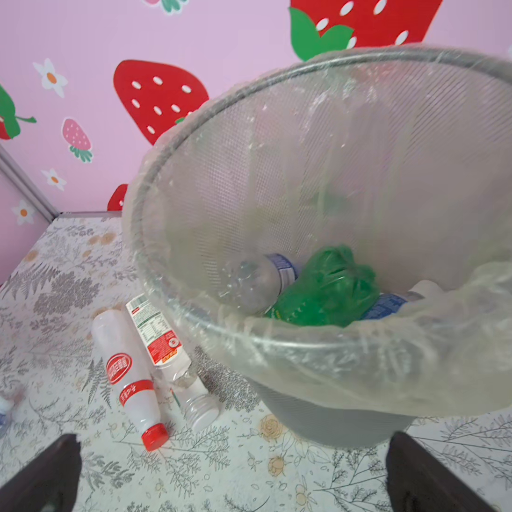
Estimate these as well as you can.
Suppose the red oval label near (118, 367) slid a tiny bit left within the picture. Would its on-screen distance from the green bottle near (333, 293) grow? yes
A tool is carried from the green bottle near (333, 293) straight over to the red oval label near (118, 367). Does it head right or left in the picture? left
